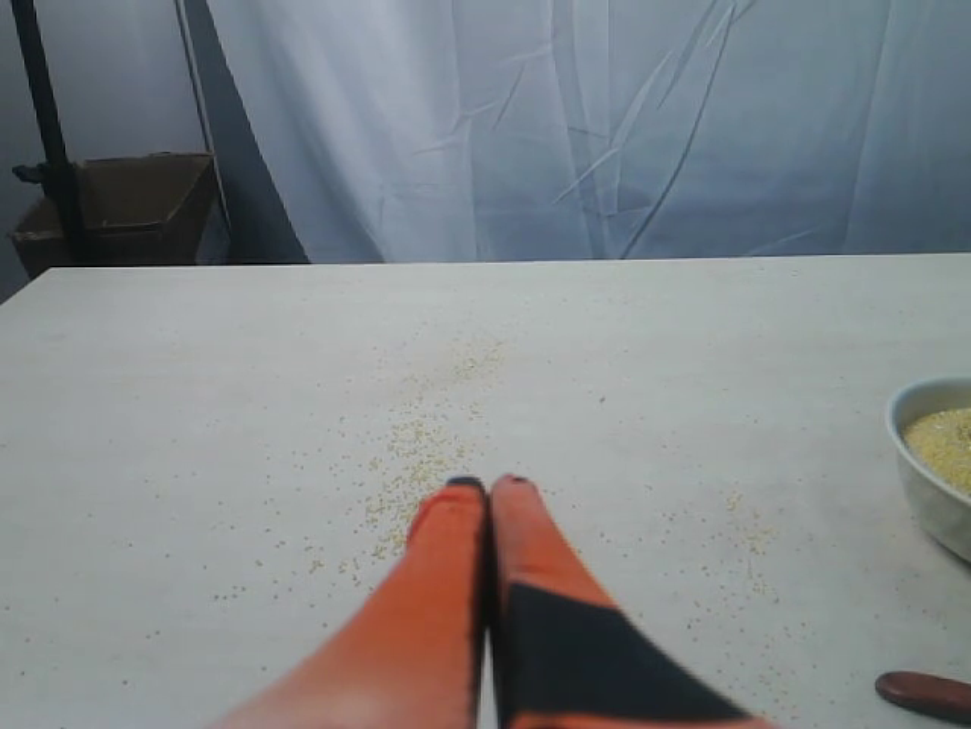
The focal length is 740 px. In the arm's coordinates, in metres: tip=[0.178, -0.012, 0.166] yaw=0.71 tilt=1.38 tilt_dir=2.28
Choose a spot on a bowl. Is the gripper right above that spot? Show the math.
Bowl: at (942, 509)
Going straight down, the gripper lands: below the picture
Gap right in the picture ~ 0.214 m
Gap up in the picture ~ 0.174 m
Picture right, in the arm's axes = (cos(yaw), sin(yaw)) = (cos(0.71), sin(0.71)) = (0.758, 0.652)
Picture up, in the arm's axes = (-sin(yaw), cos(yaw)) = (-0.652, 0.758)
Move = gap right * picture right + gap up * picture up = 0.214 * (0.758, 0.652) + 0.174 * (-0.652, 0.758) = (0.049, 0.271) m
Target = tip + move = (0.178, -0.012) + (0.049, 0.271) = (0.227, 0.259) m
Distance to move = sqrt(0.049**2 + 0.271**2) = 0.275 m
Lined up (within 0.02 m)? 0.275 >= 0.02, so no
